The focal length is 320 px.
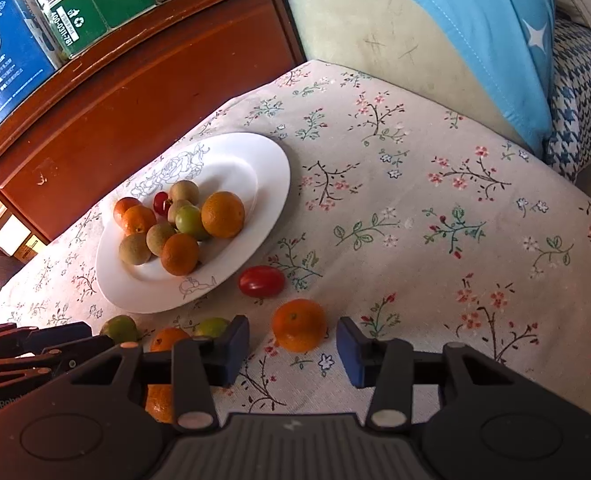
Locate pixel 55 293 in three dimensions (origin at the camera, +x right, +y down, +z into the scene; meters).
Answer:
(-0.266, 0.058, 0.289)

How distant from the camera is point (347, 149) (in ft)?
0.87

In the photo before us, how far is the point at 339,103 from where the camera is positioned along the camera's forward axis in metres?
0.31

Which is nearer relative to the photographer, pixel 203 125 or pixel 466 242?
pixel 466 242

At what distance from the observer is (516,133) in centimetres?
20.9

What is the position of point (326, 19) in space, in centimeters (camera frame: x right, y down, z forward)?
(3.6, -25.6, 31.8)

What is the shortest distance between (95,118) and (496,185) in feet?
1.35

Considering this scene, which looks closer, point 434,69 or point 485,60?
point 485,60

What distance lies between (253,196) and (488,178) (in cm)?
18.2

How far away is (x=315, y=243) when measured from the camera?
22.1 cm

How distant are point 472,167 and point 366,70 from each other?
0.18 meters

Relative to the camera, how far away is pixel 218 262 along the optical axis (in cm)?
22.5

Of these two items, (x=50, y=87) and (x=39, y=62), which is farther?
(x=39, y=62)

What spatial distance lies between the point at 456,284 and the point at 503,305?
31 mm

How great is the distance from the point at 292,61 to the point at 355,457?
45.7cm

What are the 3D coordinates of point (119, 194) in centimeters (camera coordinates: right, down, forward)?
(-21.3, -5.6, 35.7)

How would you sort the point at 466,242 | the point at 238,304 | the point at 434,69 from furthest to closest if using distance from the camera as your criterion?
the point at 434,69, the point at 238,304, the point at 466,242

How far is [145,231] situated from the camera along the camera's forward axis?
267mm

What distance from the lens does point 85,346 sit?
0.558 feet

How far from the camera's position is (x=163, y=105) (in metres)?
0.36

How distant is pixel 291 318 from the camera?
16.8cm

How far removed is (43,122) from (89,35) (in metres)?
0.12

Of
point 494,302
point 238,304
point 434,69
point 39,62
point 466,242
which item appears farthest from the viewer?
point 39,62
